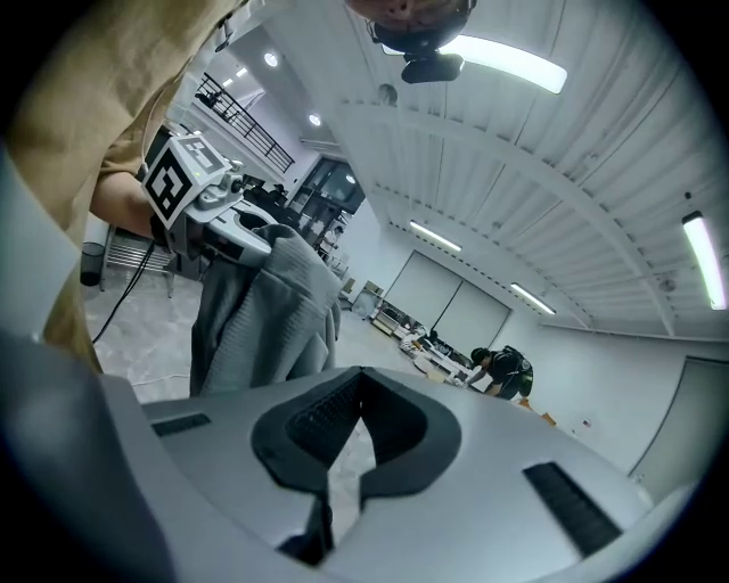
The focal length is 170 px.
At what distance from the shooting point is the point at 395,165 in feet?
8.093

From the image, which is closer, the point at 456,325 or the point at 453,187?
the point at 453,187

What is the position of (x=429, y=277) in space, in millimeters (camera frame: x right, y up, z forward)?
(1992, 266, 4994)

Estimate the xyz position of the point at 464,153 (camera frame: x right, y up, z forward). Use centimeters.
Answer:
(113.2, 150.1, 149.7)

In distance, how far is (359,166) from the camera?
9.379 ft

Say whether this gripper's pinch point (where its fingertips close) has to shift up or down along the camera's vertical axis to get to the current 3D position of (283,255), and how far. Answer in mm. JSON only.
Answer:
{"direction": "up", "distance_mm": 83}

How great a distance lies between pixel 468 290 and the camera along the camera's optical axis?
15.119 feet

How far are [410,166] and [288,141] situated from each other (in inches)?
308.01

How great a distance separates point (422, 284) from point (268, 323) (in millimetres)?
5233

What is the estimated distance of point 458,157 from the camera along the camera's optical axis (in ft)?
5.277

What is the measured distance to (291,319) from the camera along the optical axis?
150 mm

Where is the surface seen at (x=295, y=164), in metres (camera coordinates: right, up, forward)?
(-3.396, 6.073, 7.253)

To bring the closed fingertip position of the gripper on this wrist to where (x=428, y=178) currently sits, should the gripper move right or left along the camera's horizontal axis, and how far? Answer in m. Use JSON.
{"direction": "right", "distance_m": 1.002}

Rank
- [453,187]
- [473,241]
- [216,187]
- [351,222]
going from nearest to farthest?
1. [216,187]
2. [453,187]
3. [473,241]
4. [351,222]

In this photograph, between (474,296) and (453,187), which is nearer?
(453,187)

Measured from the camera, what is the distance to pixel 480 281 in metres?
4.401

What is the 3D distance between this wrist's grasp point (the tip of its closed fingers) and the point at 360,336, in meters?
3.468

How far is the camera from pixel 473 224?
264.9cm

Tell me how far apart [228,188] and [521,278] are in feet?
15.086

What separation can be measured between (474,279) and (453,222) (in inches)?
91.05

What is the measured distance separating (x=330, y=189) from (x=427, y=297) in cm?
584.4

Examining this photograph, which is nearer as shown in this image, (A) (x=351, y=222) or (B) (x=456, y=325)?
(B) (x=456, y=325)

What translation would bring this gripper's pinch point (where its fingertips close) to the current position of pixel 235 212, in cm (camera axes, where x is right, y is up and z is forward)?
(-14.6, 14.1, 6.3)

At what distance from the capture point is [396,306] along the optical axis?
519.0cm

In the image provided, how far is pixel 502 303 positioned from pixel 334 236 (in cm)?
540.1

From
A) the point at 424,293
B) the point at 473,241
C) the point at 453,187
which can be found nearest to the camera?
the point at 453,187

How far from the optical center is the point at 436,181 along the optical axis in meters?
2.263
